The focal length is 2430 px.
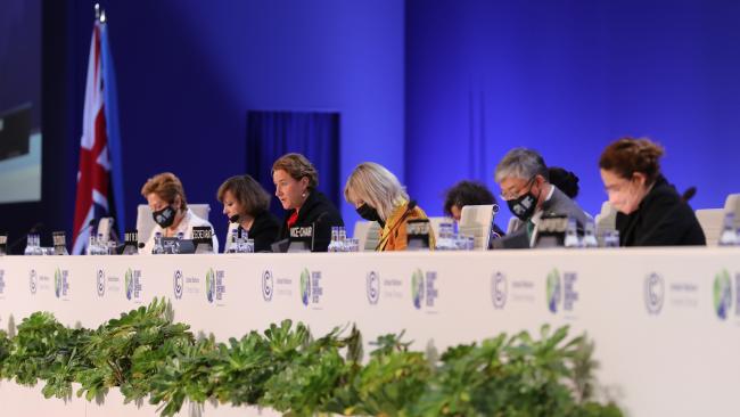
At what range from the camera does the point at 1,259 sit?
1141 centimetres

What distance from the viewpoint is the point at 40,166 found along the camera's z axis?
20.1m

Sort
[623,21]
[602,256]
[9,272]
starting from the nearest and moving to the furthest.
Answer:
[602,256] < [9,272] < [623,21]

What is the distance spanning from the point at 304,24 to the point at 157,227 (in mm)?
6684

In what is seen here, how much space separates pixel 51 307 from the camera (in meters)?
10.5

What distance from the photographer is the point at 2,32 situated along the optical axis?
20.7 metres

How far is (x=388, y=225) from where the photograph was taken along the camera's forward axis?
9461 millimetres

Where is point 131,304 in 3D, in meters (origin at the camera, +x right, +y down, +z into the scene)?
(-0.92, 0.37, 9.32)

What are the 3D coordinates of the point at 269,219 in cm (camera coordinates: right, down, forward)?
(-47, 5, 1137)

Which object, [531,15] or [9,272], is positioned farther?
[531,15]

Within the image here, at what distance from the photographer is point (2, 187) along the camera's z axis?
2072 centimetres

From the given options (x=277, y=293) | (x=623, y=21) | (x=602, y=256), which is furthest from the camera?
(x=623, y=21)

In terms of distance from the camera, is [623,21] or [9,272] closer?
[9,272]

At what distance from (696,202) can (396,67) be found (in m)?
5.67

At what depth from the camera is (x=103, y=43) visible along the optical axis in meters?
18.5

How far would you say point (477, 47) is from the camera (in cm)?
1861

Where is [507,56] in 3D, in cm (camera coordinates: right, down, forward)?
(103, -114, 1815)

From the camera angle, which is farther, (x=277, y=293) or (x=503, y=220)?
(x=503, y=220)

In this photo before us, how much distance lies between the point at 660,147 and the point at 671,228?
27 centimetres

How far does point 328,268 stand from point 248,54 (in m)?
13.2

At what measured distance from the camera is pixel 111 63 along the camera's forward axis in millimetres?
18597

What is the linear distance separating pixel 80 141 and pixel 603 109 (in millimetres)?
5367

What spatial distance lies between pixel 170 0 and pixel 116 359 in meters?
11.5
